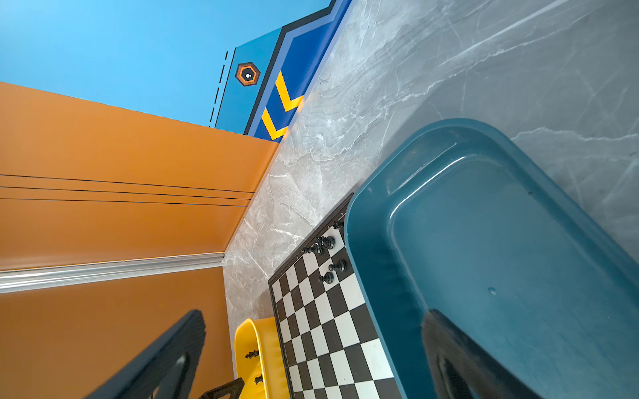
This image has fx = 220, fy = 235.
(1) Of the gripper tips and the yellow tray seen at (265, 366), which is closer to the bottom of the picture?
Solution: The yellow tray seen at (265, 366)
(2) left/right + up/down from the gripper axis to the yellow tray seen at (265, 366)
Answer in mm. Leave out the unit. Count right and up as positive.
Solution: -83, -361
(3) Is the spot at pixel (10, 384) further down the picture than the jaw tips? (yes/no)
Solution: Yes
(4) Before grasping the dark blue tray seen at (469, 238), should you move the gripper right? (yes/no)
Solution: Yes
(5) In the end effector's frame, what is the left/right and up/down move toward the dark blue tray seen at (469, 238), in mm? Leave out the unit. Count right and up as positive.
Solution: 147, -40
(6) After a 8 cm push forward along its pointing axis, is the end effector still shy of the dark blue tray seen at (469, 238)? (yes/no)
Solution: Yes
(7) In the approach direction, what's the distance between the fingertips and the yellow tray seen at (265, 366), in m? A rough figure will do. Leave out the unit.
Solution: 0.17
